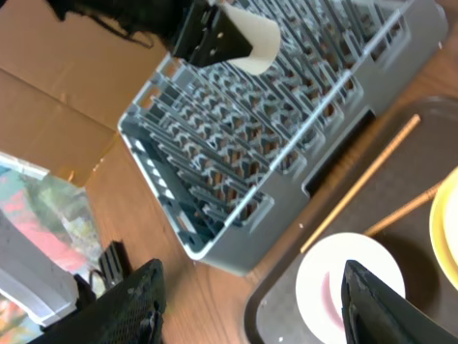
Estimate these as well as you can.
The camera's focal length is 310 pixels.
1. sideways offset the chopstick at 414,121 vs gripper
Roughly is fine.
Right by 9 inches.
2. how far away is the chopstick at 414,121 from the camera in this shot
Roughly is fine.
About 16 inches.
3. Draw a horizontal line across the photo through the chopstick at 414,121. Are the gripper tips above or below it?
Below.
